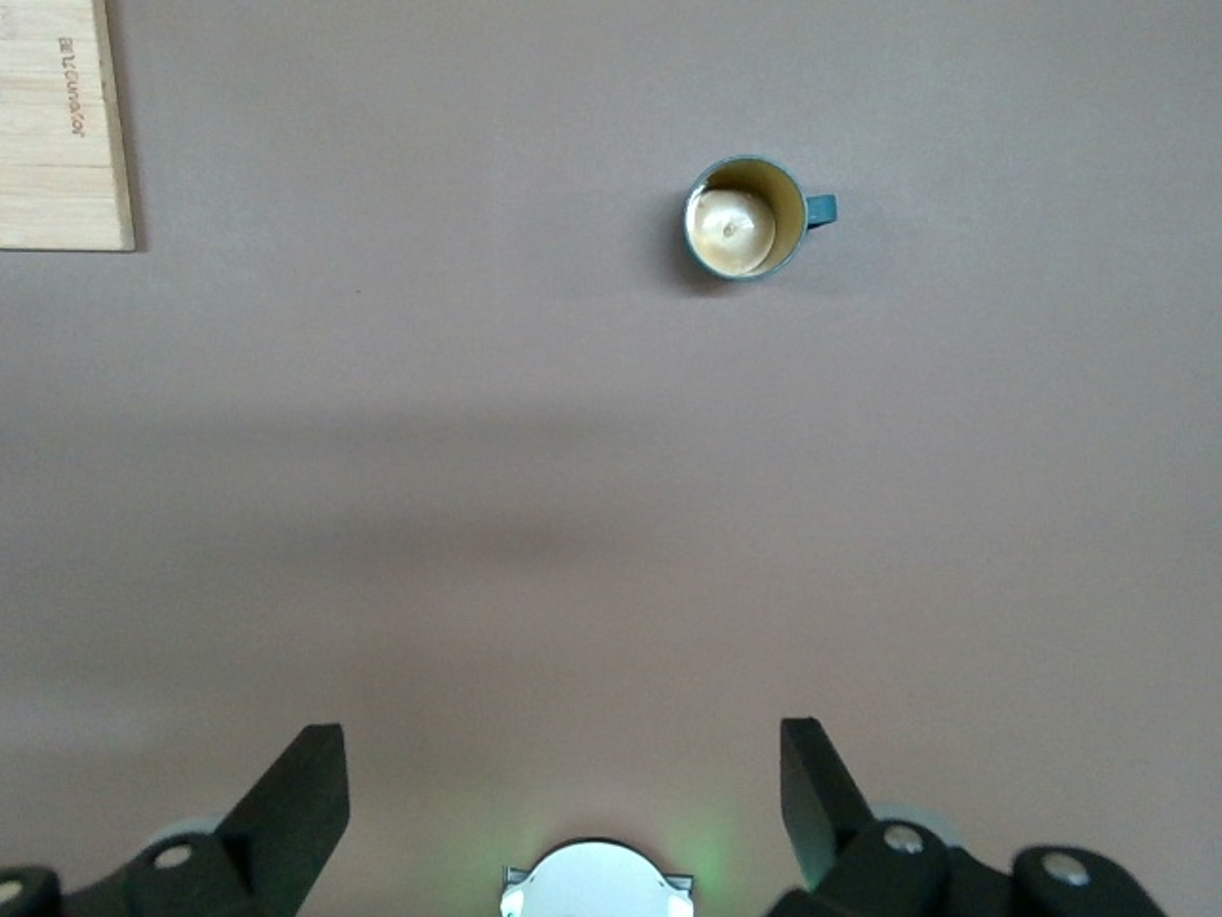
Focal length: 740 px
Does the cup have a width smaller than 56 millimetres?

nope

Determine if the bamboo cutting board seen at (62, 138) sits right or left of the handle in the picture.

left

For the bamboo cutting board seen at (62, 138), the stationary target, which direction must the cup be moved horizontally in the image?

left

